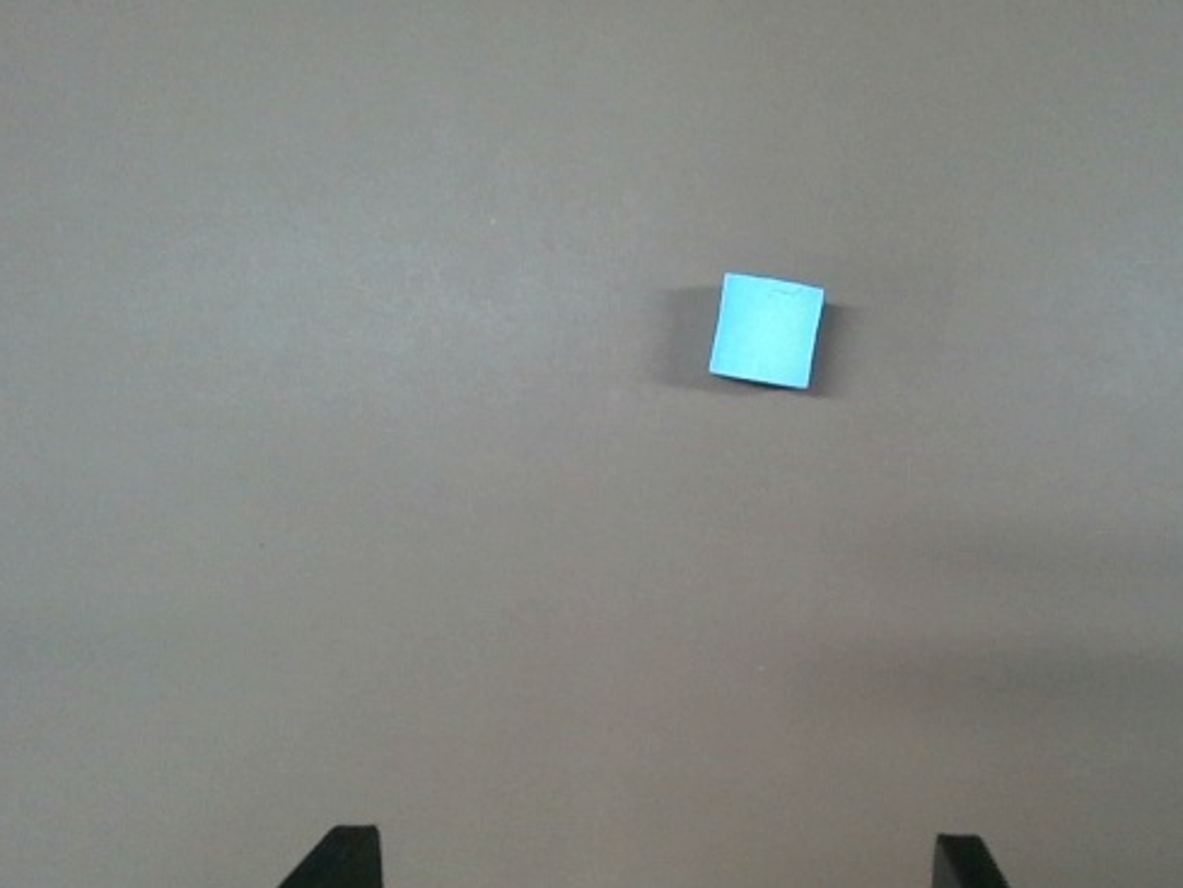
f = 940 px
Operator: How broad is the blue block?
Robot: 0.058 m
Operator: How far does the blue block lie from the point of view of this shot?
Robot: 0.558 m
